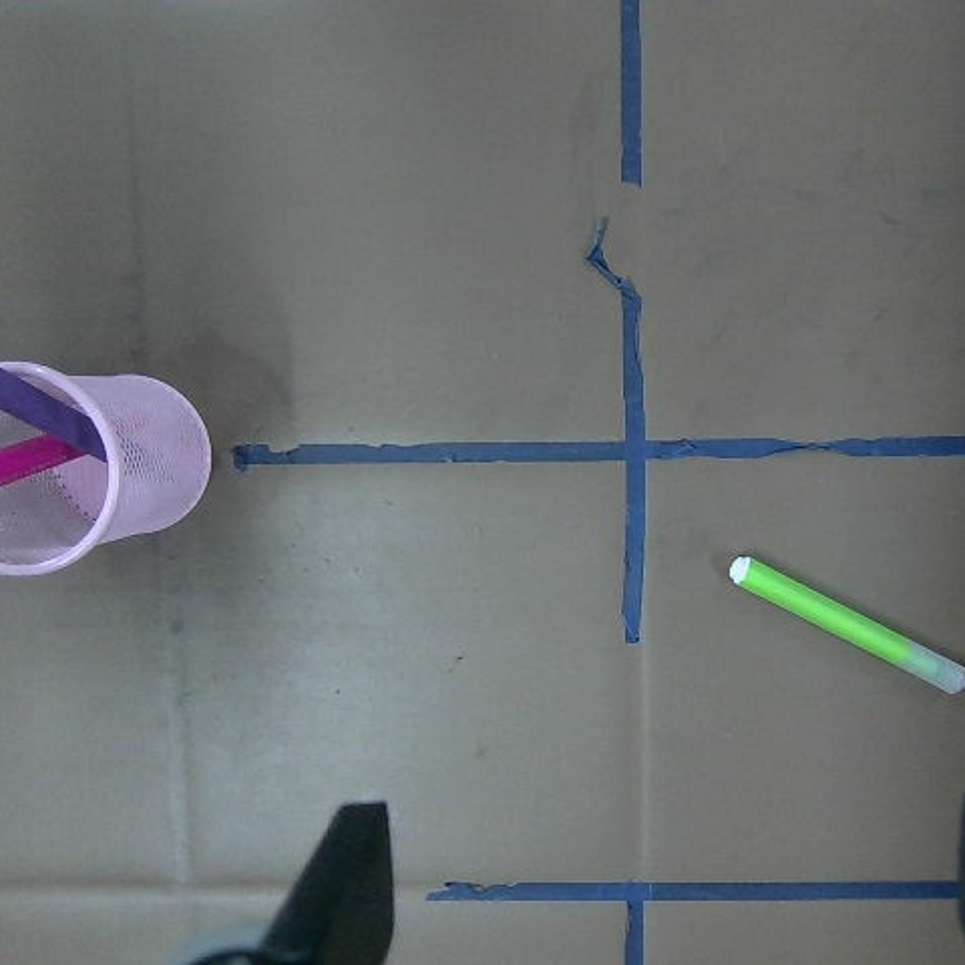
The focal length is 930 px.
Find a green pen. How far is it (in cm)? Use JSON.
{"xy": [750, 573], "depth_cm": 47.4}
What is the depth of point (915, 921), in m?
0.50
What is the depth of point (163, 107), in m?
0.47
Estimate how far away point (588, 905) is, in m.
0.50
